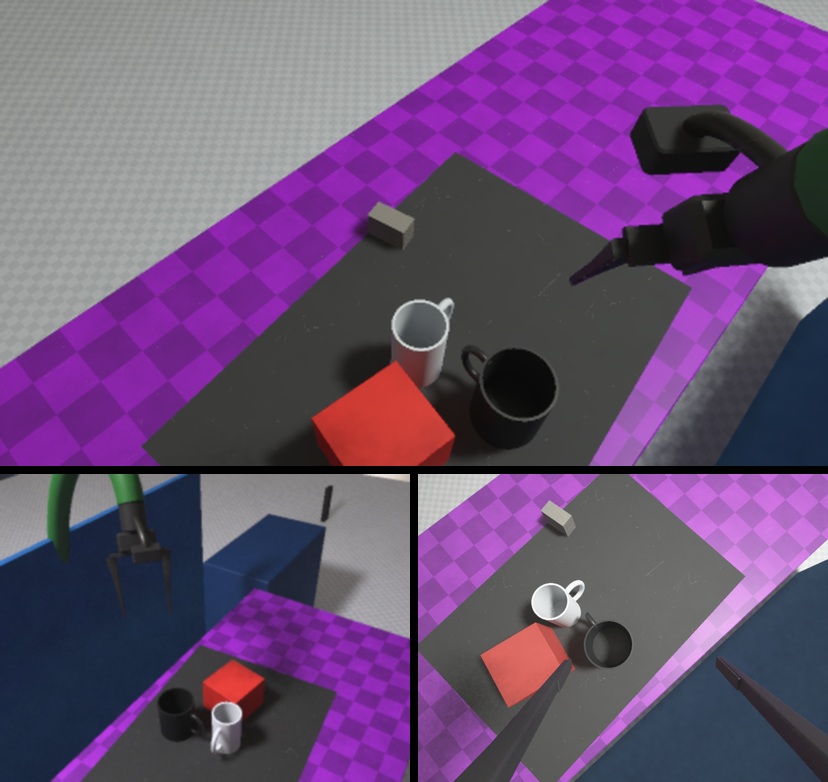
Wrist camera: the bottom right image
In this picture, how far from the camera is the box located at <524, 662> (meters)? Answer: 0.370 m.
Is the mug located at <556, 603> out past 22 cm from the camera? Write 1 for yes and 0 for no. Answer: 1
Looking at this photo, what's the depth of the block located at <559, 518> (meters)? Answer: 0.453 m.
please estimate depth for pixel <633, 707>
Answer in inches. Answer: 17.7 in.
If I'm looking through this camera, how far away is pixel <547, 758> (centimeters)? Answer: 43.6 cm.
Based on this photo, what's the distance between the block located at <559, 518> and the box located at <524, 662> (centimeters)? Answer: 31.0 cm.
